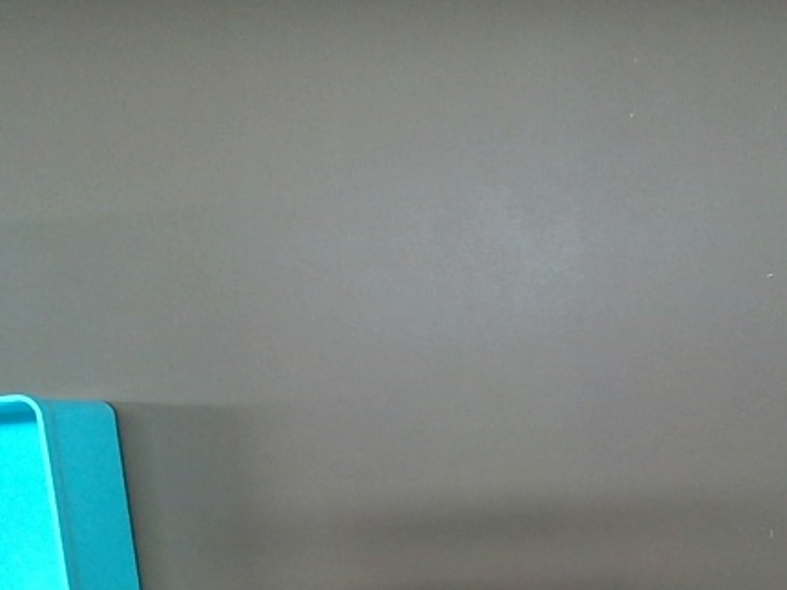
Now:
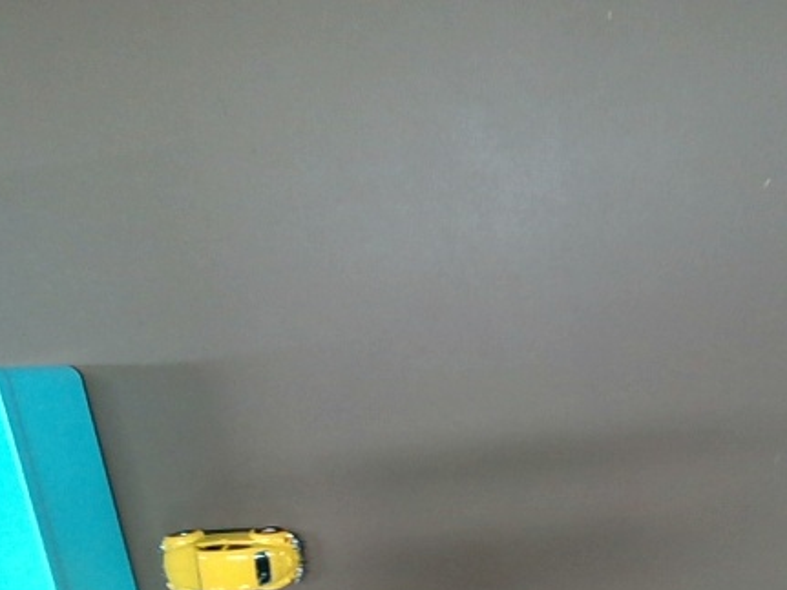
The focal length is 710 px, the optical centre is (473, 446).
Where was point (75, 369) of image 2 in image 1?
[109, 405]
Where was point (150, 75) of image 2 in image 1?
[208, 143]
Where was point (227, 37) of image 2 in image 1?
[281, 114]
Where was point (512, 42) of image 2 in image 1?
[541, 135]
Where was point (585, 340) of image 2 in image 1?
[594, 408]
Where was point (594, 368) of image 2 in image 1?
[601, 434]
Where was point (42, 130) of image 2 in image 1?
[103, 185]
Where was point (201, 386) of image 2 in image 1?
[227, 429]
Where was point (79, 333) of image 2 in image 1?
[115, 371]
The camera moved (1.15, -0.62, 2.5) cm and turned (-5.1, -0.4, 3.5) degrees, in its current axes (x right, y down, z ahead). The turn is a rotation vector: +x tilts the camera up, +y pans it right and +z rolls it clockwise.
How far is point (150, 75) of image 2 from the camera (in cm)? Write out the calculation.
Same point in image 1: (208, 143)
Lens distortion: small
With the camera's turn undone = (208, 143) rotated by (5.1, 0.4, -3.5) degrees = (182, 84)
Parallax in x = 182 - 150 = 32 px
Pixels from centre = 182 - 473 = -291 px
Depth = (focal length * move right - pixels from centre * move ahead) / parallax = (710 * 1.15 - (-291) * 2.5) / 32 = (816.5 - (-727.5)) / 32 = 1544 / 32 = 48.2 cm
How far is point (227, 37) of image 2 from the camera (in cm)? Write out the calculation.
Same point in image 1: (281, 114)
Lens distortion: small
With the camera's turn undone = (281, 114) rotated by (5.1, 0.4, -3.5) degrees = (255, 47)
Parallax in x = 255 - 227 = 28 px
Pixels from centre = 255 - 473 = -218 px
Depth = (focal length * move right - pixels from centre * move ahead) / parallax = (710 * 1.15 - (-218) * 2.5) / 28 = (816.5 - (-545)) / 28 = 1361.5 / 28 = 48.6 cm
